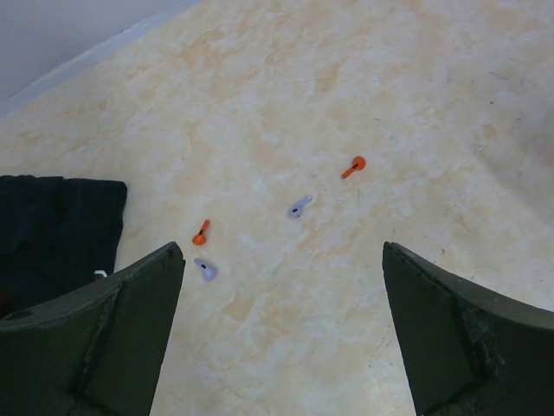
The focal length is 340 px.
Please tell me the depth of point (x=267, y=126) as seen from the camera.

I'd say 44.4 cm.

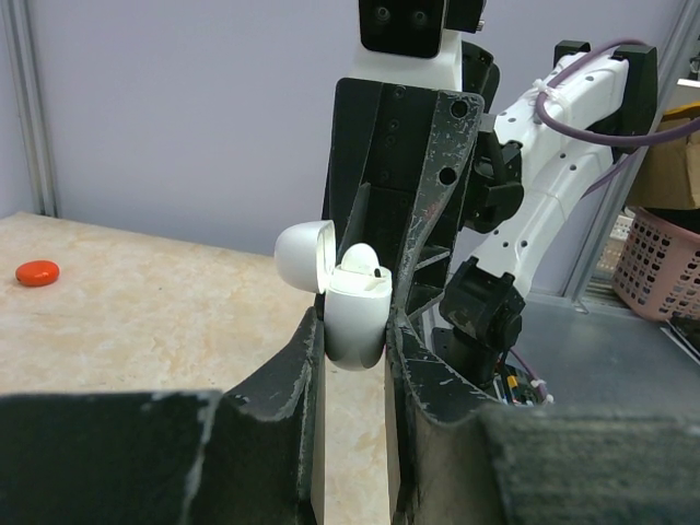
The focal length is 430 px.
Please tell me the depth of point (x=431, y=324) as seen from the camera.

I'd say 65.1 cm.

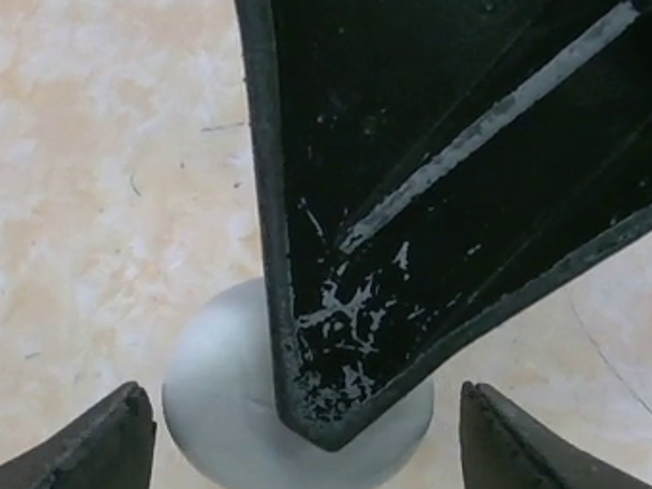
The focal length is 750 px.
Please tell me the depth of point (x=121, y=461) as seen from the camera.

I'd say 12.1 cm.

